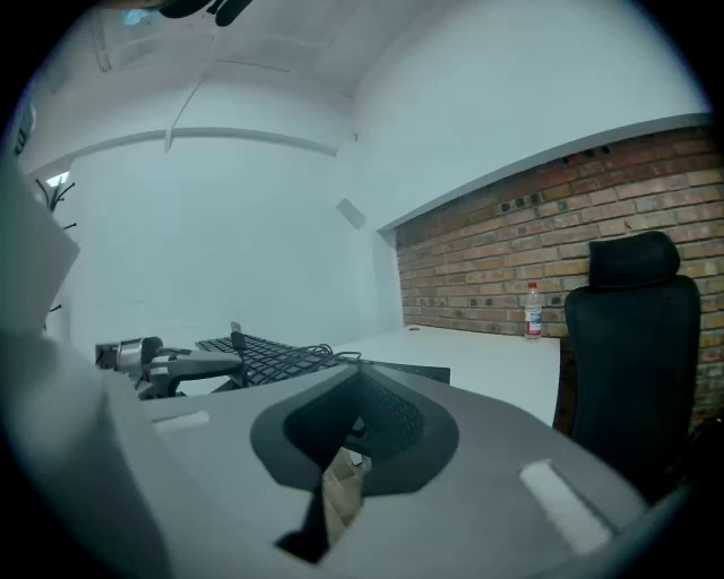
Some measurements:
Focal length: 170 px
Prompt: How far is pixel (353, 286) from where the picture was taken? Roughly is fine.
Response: 120 centimeters

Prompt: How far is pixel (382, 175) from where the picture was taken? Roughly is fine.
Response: 111 centimeters

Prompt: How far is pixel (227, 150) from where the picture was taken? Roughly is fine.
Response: 87 centimeters

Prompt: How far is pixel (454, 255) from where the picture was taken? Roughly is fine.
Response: 88 centimeters

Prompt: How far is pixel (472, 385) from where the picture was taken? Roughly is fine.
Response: 37 centimeters

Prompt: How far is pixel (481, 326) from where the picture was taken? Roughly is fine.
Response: 76 centimeters

